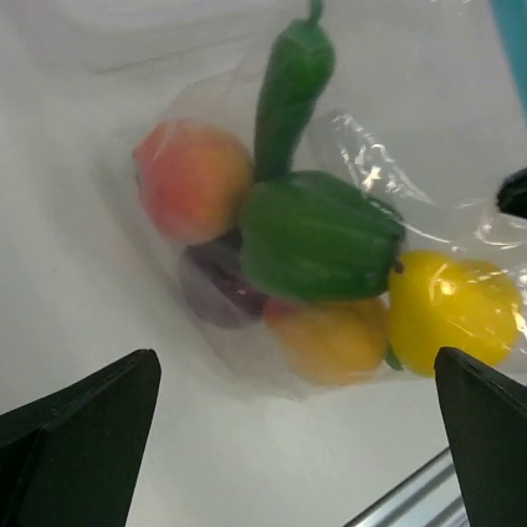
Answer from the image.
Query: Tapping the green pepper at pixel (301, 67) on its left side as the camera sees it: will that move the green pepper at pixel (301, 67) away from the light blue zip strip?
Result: no
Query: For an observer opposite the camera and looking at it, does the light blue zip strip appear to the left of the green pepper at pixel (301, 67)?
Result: yes
